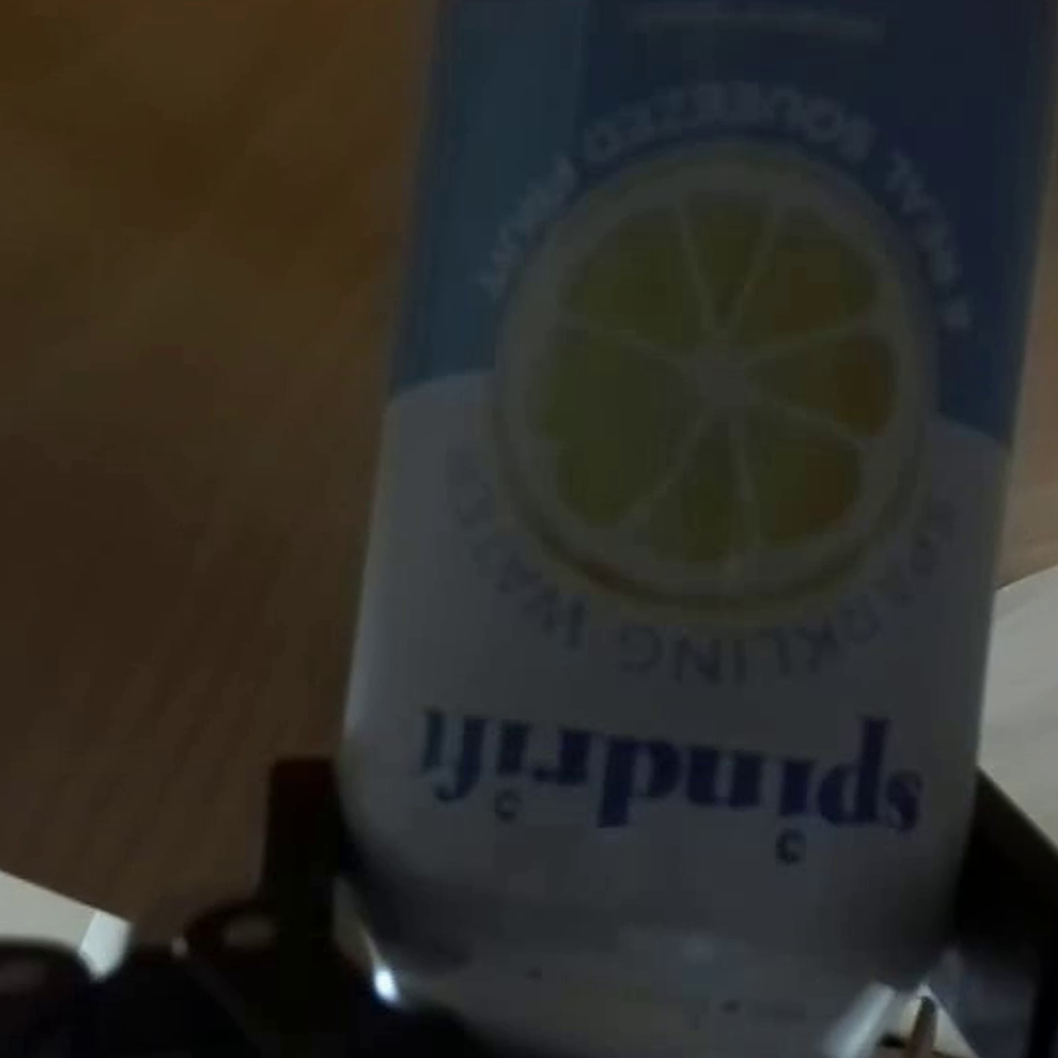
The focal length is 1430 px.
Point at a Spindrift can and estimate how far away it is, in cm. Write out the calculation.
Pixel: (680, 562)
Endpoints: (378, 479), (993, 551)
Span in pixels = sqrt((993 - 378)**2 + (551 - 479)**2) = 619 px
Real span ~ 5.6 cm
Depth = focal length * real span / span in pixels = 1430 * 5.6 / 619 = 12.9 cm
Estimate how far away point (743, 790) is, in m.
0.12
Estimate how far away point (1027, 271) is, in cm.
12.8
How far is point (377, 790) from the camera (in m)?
0.14
